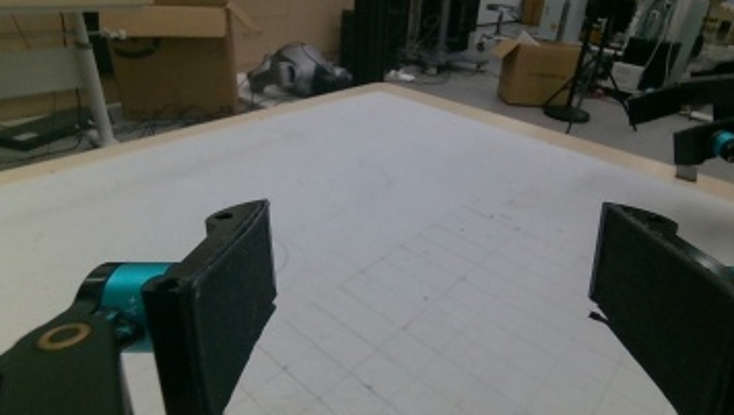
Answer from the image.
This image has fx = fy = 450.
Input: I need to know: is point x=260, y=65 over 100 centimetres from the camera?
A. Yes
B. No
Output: A
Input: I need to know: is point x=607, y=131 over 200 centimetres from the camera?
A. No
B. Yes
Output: B
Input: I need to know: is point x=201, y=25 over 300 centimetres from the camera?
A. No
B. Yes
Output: A
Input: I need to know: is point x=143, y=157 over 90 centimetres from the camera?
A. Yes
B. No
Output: B
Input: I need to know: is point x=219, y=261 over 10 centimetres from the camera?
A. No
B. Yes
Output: A
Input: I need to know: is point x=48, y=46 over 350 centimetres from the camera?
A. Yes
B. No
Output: B
